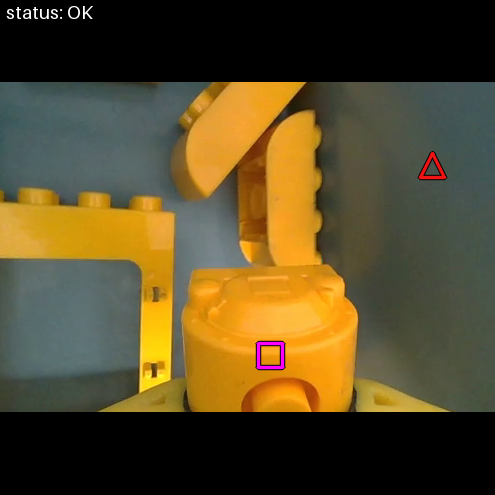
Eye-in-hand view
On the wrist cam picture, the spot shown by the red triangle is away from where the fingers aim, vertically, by 49 millimetres up.
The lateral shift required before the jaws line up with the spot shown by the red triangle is 42 millimetres right.
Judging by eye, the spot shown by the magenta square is 63 millimetres from the camera.
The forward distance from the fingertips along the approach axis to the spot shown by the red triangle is 32 millimetres.
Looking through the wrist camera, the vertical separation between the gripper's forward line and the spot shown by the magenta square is 30 millimetres up.
